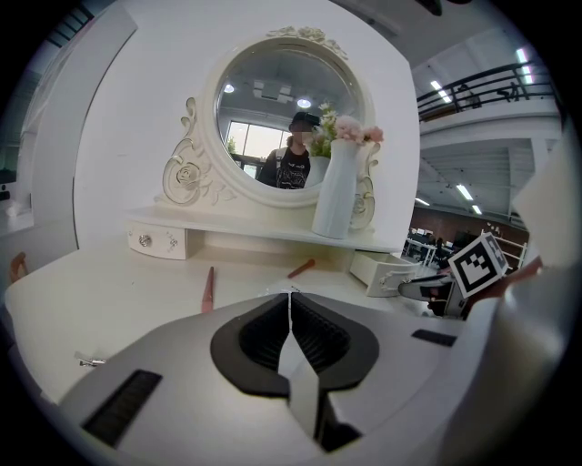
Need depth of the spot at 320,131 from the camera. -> Its depth is about 32.0 cm.
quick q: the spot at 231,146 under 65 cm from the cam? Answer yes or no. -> Yes
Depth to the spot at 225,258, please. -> Somewhere near 30.6 cm.
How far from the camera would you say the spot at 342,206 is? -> Roughly 29.7 cm.
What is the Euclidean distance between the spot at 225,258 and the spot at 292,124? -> Best guess: 40.6 cm.
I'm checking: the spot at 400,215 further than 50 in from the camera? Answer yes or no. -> No
